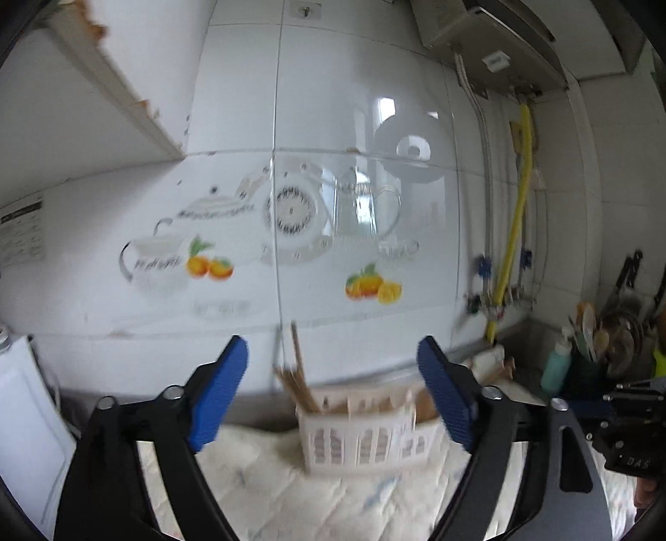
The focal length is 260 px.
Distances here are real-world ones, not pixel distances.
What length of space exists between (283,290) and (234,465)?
0.303 metres

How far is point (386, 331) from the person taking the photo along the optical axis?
428mm

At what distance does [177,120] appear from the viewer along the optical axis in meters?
0.224

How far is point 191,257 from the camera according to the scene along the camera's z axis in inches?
12.33

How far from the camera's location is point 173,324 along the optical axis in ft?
1.040

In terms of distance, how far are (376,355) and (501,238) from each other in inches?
14.61

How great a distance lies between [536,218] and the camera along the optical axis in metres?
0.536

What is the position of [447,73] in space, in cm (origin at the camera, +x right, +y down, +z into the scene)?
(23.7, -40.8, 39.1)

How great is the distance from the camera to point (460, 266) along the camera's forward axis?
460 mm

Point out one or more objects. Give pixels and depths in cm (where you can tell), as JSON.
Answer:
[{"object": "white slotted basket", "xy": [364, 444], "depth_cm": 28.8}, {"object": "pale quilted cloth", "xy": [288, 495]}, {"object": "yellow hose", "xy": [517, 231], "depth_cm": 42.3}, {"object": "white appliance", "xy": [20, 418]}, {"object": "teal bottle", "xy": [555, 367]}]

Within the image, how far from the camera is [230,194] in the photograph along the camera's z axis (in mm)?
318

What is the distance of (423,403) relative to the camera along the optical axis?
0.333m

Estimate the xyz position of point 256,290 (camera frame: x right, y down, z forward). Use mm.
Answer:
(-105, 27, 350)

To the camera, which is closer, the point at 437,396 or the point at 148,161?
the point at 437,396

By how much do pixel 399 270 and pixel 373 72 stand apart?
34.5 cm

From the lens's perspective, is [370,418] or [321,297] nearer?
[370,418]

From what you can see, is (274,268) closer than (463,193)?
Yes

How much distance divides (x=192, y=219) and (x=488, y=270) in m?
0.505
